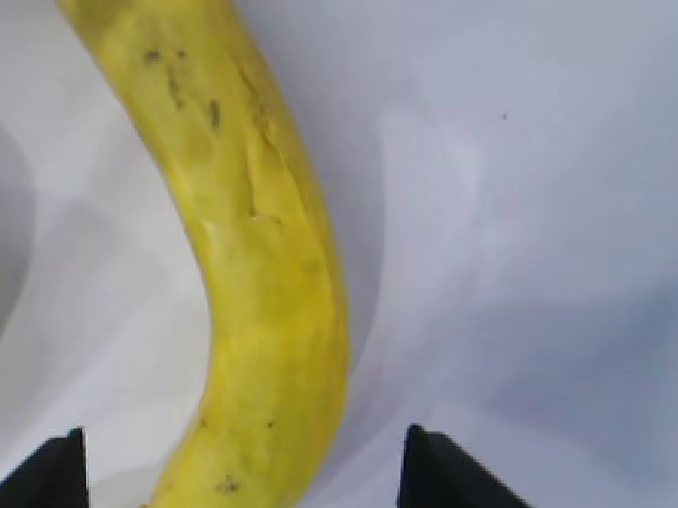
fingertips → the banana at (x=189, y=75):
8.5 cm
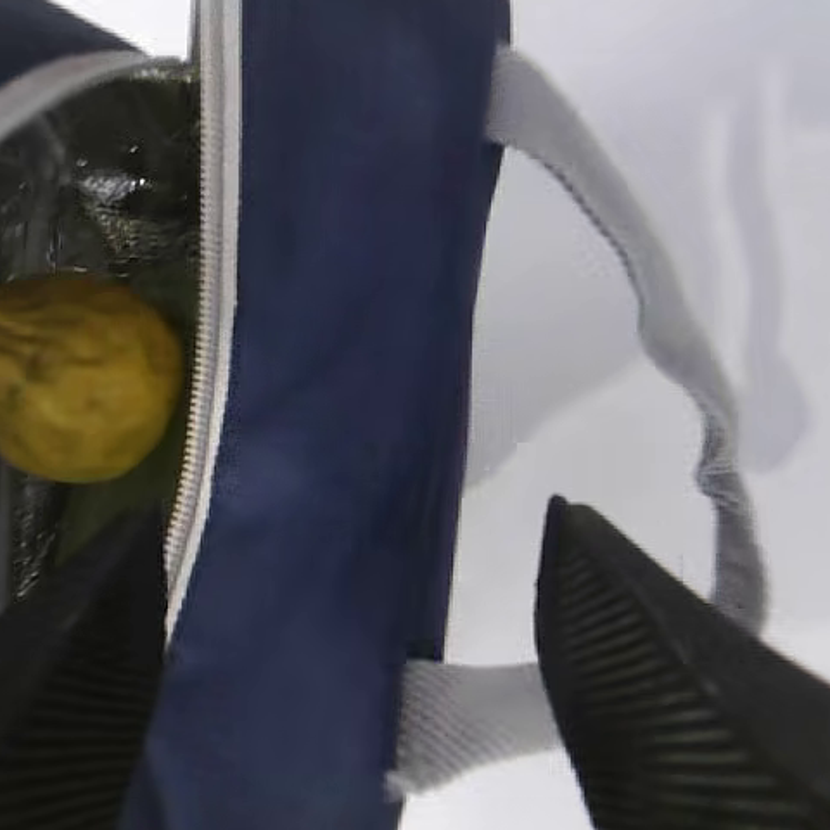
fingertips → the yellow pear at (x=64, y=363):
12.8 cm
